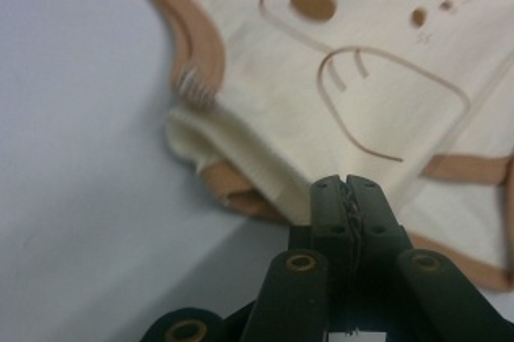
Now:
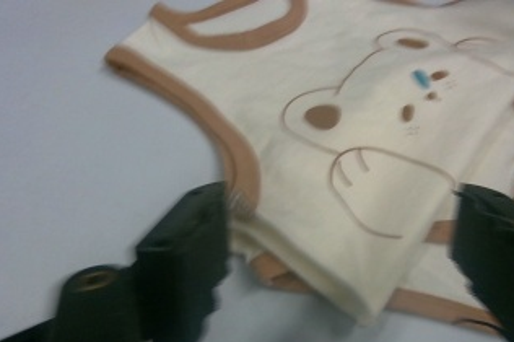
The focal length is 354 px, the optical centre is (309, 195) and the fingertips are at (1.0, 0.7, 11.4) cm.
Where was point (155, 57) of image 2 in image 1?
out of view
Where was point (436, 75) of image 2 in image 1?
out of view
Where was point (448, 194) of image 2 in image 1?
[459, 119]
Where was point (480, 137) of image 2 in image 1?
[497, 62]
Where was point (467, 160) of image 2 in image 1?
[485, 83]
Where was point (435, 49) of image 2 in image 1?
out of view
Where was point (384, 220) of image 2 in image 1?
[382, 138]
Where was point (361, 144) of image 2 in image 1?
[361, 43]
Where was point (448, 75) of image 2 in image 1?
out of view
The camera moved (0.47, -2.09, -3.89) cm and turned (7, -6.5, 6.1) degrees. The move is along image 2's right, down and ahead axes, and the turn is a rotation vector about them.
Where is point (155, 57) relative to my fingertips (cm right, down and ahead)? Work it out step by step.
Match in image 1: out of view, so can't triangulate
Depth ≈ 21.9 cm
Right of the camera = (x − centre x) × depth / focal length = (155 − 309) × 21.9 / 354 = -9.5 cm
Down from the camera = (y − centre y) × depth / focal length = (57 − 195) × 21.9 / 354 = -8.5 cm
From the fingertips = (right, down, depth) − fingertips = (-9.5, -8.5, 21.9) − (1.0, 0.7, 11.4) = (-10.5, -9.2, 10.5) cm
If I closed now, would that point be between the fingertips? no
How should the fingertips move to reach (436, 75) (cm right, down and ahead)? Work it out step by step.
Match in image 1: out of view, so can't triangulate
Depth ≈ 22.8 cm
Right of the camera = (x − centre x) × depth / focal length = (436 − 309) × 22.8 / 354 = 8.2 cm
Down from the camera = (y − centre y) × depth / focal length = (75 − 195) × 22.8 / 354 = -7.7 cm
From the fingertips = (right, down, depth) − fingertips = (8.2, -7.7, 22.8) − (1.0, 0.7, 11.4) = (7.2, -8.4, 11.4) cm
If I closed now, would that point be between the fingertips? no
